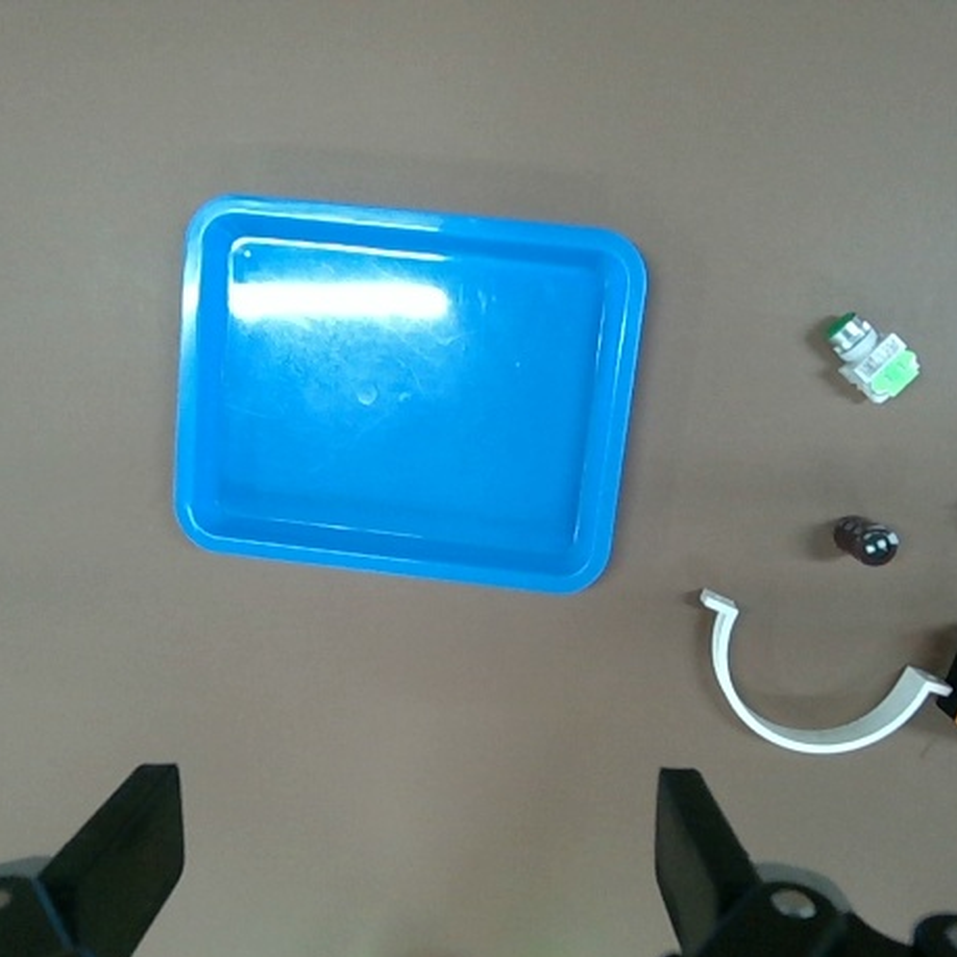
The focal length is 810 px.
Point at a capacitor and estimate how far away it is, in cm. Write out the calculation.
Position in the image: (868, 541)
Edges: (837, 526), (893, 554)
Apparent size = sqrt((893 - 837)^2 + (554 - 526)^2) = 63 px
Physical size ≈ 4.3 cm
Distance = focal length * physical size / apparent size = 810 * 4.3 / 63 = 55.3 cm
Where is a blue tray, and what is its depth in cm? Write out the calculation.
Position in the image: (409, 380)
Edges: (183, 367), (626, 416)
Apparent size = sqrt((626 - 183)^2 + (416 - 367)^2) = 446 px
Physical size ≈ 33.1 cm
Distance = focal length * physical size / apparent size = 810 * 33.1 / 446 = 60.1 cm
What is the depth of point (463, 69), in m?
0.576
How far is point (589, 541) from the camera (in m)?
0.609
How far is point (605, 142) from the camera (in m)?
0.578
